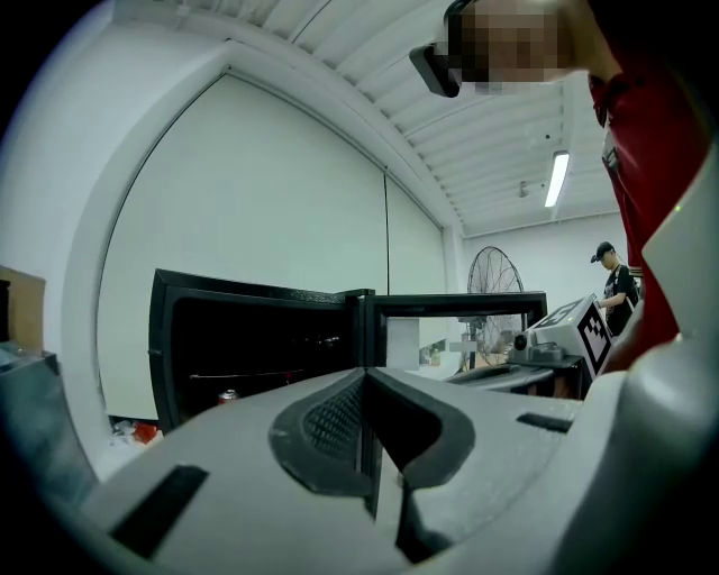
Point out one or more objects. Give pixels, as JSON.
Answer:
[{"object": "standing fan", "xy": [494, 285]}, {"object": "distant person", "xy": [612, 281]}]

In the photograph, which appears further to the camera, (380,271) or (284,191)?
(380,271)

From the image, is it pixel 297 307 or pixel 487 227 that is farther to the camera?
pixel 487 227

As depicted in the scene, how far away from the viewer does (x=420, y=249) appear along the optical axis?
2277 millimetres

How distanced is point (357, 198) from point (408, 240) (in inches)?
35.38

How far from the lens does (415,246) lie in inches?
84.93

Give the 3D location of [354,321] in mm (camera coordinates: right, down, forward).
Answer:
(-14, 74, 351)

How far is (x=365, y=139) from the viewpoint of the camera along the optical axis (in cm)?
148.9

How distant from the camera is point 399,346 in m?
0.342

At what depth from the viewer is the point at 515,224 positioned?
9.310ft

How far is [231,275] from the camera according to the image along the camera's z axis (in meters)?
0.690

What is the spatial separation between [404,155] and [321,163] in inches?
50.08

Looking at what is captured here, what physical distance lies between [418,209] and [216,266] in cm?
265.3

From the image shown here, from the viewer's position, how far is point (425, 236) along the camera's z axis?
8.168 feet

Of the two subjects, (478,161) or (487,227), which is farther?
(487,227)

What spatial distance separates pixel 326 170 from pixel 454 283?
110.19 inches

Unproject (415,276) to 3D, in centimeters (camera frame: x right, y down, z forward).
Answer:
(66.6, -12.2, 204.2)

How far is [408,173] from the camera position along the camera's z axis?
198.2cm
